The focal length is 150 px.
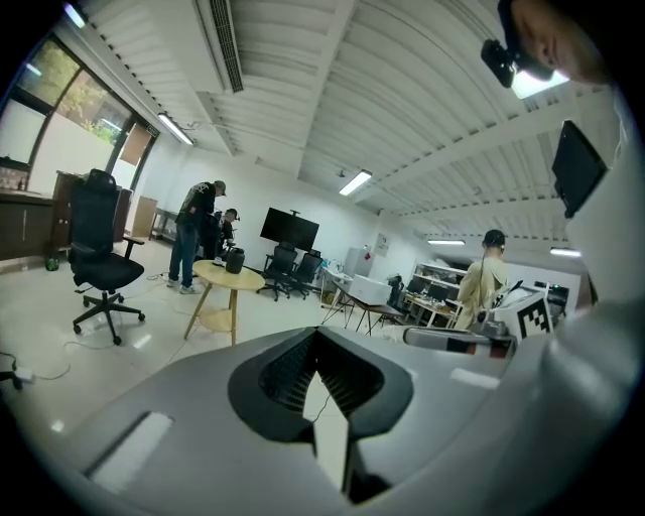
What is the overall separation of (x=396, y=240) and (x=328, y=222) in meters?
2.25

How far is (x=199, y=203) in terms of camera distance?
1.56 meters

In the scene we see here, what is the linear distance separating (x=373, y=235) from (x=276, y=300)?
3.23m

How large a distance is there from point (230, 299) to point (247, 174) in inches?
136.40

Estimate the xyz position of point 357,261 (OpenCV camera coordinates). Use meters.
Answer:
(0.914, 0.123, 3.691)

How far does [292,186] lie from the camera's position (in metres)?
3.74

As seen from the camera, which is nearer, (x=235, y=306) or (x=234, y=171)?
(x=235, y=306)

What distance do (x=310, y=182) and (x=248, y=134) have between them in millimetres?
1914

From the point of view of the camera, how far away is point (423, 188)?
253.0 cm

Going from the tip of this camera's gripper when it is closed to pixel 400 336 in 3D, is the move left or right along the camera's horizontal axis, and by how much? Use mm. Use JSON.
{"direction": "right", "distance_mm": 97}

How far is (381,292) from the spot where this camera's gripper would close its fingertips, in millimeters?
1683

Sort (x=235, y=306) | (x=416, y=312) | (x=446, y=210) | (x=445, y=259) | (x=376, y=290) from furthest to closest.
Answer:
(x=445, y=259) > (x=416, y=312) > (x=446, y=210) > (x=376, y=290) > (x=235, y=306)

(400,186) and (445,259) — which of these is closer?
(400,186)

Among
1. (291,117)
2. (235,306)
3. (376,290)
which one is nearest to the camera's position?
(235,306)

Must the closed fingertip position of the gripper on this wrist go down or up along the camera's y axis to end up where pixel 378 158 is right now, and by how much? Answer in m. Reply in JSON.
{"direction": "up", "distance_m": 1.731}

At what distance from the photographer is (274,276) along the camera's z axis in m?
2.70

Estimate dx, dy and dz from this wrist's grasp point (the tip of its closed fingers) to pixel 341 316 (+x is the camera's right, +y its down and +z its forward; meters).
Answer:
(0.399, 1.131, 2.727)

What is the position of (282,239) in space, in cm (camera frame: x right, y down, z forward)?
(-85.5, -39.2, 337.9)

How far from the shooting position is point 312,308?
2914 mm

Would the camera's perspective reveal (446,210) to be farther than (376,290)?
Yes

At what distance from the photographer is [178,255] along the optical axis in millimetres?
1571

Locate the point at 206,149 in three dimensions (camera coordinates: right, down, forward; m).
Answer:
(-3.136, -2.945, 3.068)

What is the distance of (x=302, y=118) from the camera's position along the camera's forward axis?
181.7cm

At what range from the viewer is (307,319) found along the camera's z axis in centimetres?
235.4

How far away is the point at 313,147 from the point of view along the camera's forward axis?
2.51 m

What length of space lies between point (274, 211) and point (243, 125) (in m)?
1.91

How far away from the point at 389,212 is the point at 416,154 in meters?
2.58
